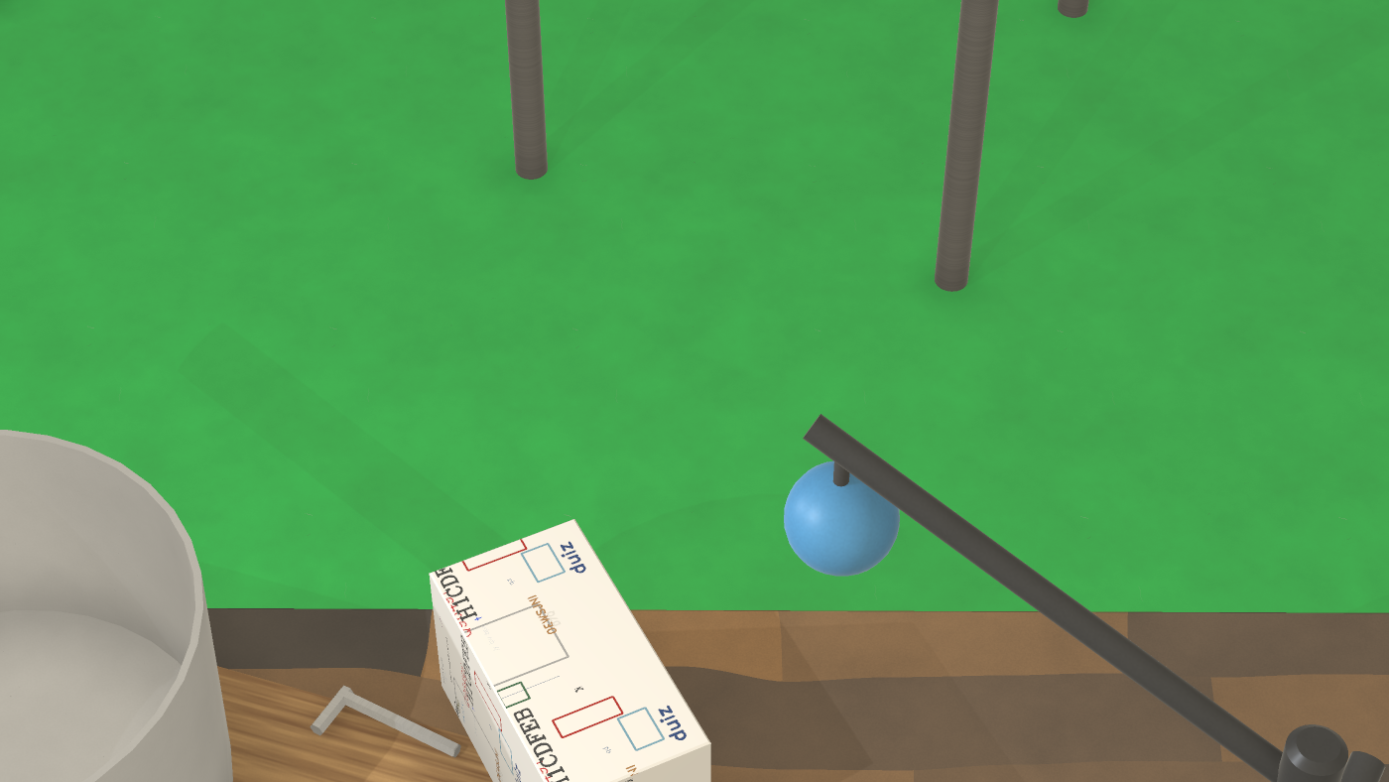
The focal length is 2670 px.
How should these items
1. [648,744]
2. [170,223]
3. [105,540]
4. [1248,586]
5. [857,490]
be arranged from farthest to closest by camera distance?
[170,223]
[1248,586]
[105,540]
[648,744]
[857,490]

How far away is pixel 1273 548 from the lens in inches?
79.76

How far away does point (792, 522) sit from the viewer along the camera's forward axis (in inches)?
23.75

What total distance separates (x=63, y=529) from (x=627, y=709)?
261mm

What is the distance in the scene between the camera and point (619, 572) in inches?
79.08

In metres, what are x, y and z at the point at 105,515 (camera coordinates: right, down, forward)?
(-0.242, 0.051, 1.097)

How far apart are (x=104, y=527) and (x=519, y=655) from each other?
0.621 feet

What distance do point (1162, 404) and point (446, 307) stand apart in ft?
1.926

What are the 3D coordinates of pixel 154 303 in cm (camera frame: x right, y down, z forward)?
(-44.6, -7.2, 220.0)

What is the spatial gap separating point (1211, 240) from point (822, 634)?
3.886 ft

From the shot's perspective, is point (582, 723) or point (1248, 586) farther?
point (1248, 586)

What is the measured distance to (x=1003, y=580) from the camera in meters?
0.589

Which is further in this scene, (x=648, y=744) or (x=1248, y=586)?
(x=1248, y=586)

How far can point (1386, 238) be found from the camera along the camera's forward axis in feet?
7.400

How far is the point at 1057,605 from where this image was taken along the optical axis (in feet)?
1.927

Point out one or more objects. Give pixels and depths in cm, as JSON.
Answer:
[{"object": "ball", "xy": [838, 523], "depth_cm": 59.6}]

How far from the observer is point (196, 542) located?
6.651ft

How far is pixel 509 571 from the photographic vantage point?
1.079m
